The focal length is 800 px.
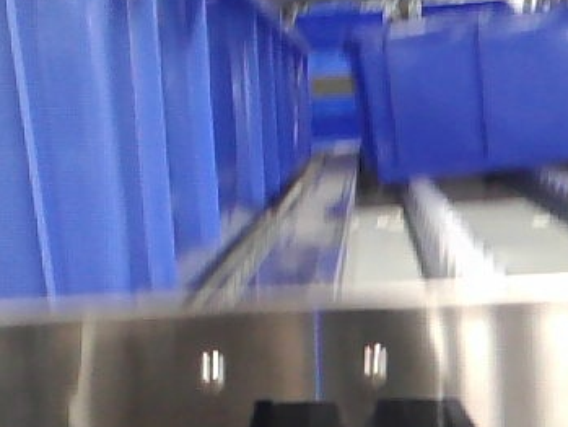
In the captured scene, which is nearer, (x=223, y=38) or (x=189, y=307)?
(x=189, y=307)

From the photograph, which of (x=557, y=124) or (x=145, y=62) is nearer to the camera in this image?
(x=145, y=62)

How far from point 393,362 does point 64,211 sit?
0.404 ft

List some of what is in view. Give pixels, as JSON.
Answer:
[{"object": "shiny stainless-steel shelf rail", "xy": [352, 408]}]

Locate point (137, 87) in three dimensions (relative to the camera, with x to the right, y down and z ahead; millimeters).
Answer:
(-52, -45, 289)

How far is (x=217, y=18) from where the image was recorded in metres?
0.430

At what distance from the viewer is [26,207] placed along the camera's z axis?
0.274m

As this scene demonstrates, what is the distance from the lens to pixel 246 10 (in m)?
0.523

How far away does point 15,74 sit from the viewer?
0.266 m

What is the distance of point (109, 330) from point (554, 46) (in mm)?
671

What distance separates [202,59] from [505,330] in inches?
7.79

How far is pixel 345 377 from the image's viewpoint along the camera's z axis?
26.5 centimetres

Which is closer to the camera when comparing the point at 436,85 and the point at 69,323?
the point at 69,323

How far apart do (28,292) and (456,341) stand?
148mm

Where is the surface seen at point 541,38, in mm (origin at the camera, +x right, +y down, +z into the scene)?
(267, -183, 804)

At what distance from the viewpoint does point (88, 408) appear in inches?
10.60

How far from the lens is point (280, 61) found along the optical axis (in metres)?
0.726

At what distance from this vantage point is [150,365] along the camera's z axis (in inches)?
10.50
